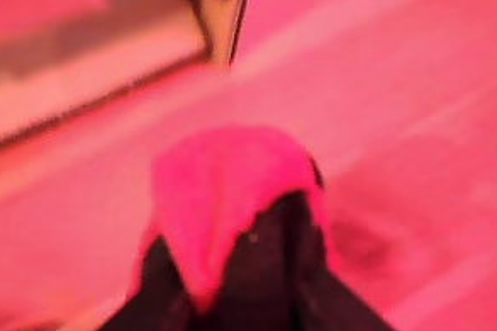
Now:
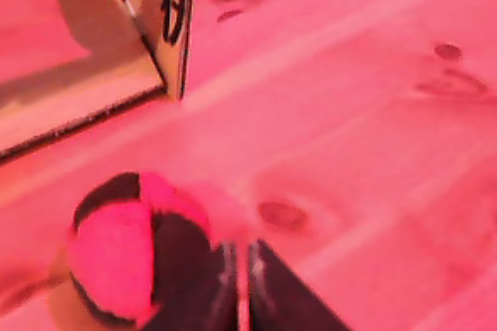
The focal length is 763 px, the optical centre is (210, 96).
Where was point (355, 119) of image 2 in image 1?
[457, 105]
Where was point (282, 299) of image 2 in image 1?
on the gripper
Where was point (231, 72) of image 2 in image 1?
[294, 29]
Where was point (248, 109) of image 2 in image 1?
[315, 86]
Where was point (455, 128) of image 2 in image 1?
out of view
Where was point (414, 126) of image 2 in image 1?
out of view
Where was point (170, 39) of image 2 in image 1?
out of view
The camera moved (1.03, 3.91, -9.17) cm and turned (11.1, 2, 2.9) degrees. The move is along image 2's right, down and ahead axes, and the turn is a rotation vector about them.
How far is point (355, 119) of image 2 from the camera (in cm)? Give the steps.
In image 1: (457, 105)
Lens distortion: small
Corrected for the turn = (457, 105) rotated by (-11.1, -2, -2.9) degrees = (436, 242)
Shift in y = 242 - 119 = 123 px
Pixels from centre = 242 - 96 = 146 px
Depth = (focal length * move down - pixels from centre * move ahead) / shift = (763 * 3.91 - 146 * (-9.17)) / 123 = (2983.33 - (-1338.82)) / 123 = 4322.15 / 123 = 35.1 cm
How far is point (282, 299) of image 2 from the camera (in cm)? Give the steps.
In image 1: it moves with the camera, so can't triangulate
Estimated depth: about 10.4 cm
